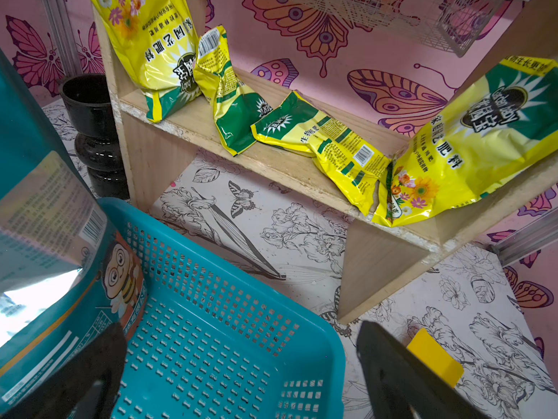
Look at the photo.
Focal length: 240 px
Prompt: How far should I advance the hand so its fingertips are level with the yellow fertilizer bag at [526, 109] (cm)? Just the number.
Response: 12.2

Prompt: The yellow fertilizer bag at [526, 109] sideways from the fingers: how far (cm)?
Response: 20.3 right

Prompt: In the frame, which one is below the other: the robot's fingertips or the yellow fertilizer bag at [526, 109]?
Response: the robot's fingertips

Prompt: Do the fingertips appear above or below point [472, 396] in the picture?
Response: above

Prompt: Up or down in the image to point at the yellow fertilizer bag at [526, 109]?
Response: up

